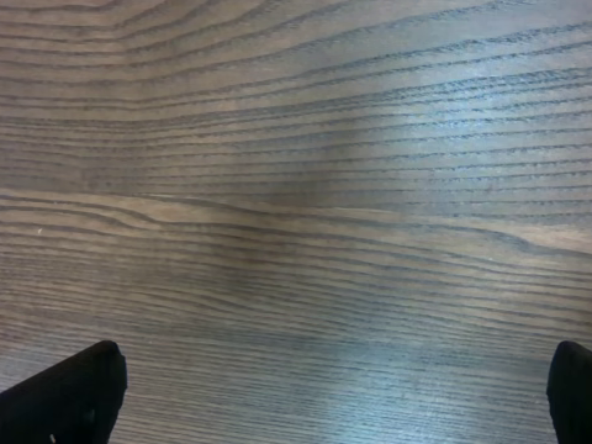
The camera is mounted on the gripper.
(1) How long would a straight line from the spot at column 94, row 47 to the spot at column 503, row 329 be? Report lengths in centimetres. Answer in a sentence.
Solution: A string stretched from the spot at column 94, row 47 to the spot at column 503, row 329 would measure 26.3 centimeters.
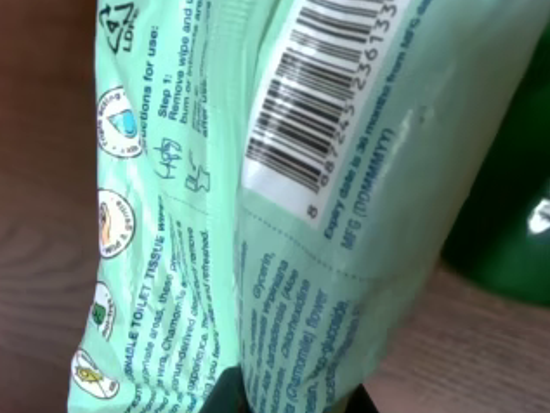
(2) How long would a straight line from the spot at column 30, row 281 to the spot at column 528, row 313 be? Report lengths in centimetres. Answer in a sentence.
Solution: A string stretched from the spot at column 30, row 281 to the spot at column 528, row 313 would measure 26.8 centimeters.
